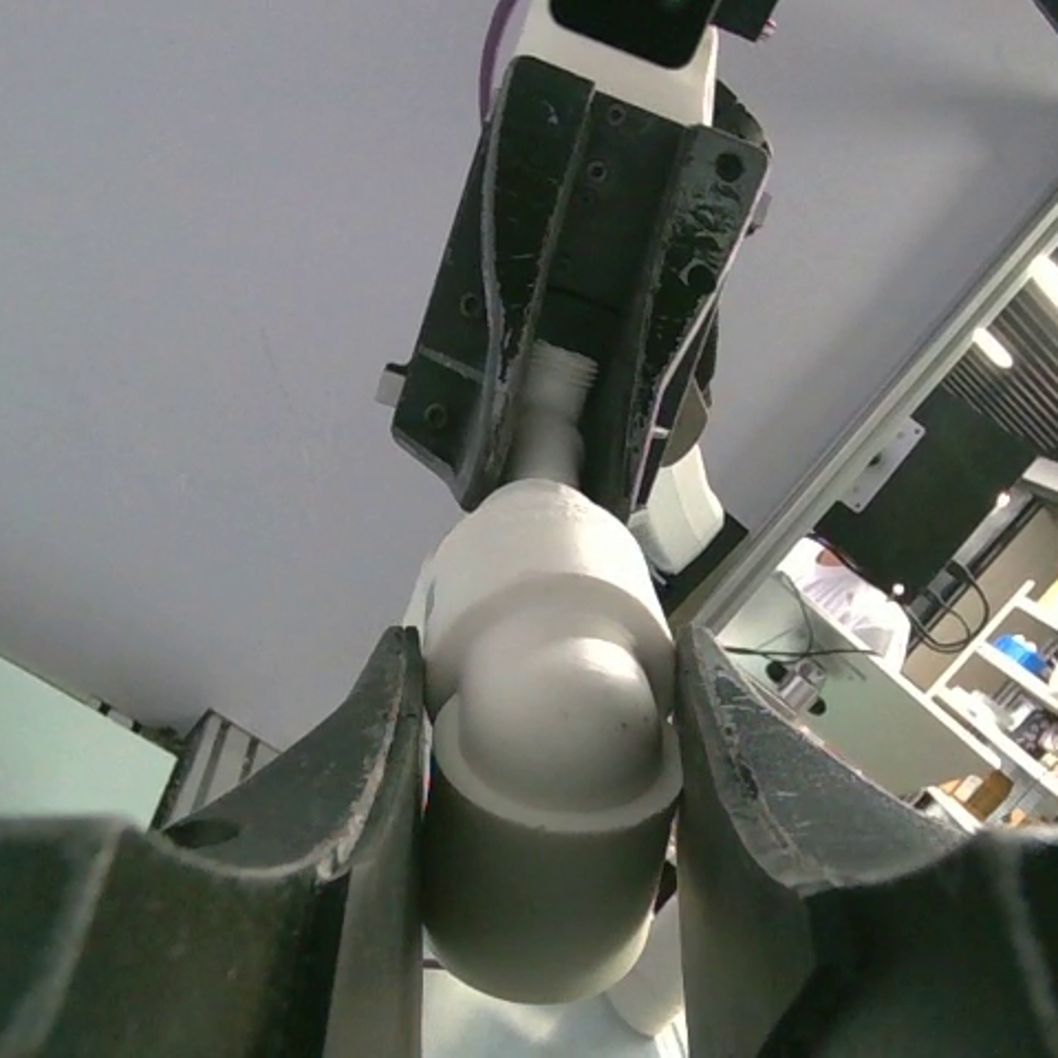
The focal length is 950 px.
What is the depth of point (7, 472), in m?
0.747
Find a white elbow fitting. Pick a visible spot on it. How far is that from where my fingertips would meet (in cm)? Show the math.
Where the fingertips would meet: pixel (570, 644), depth ≈ 14.9 cm
White elbow fitting: pixel (556, 776), depth ≈ 11.3 cm
Forward = object depth - fingertip depth = 11.3 - 14.9 = -3.6 cm
Right of the fingertips ≈ -0.1 cm
Down from the fingertips ≈ 1.2 cm
Total distance = √(forward² + right² + down²) = √((-3.6)² + (-0.1)² + 1.2²) = 3.8 cm
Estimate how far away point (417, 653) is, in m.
0.128
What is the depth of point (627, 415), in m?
0.202
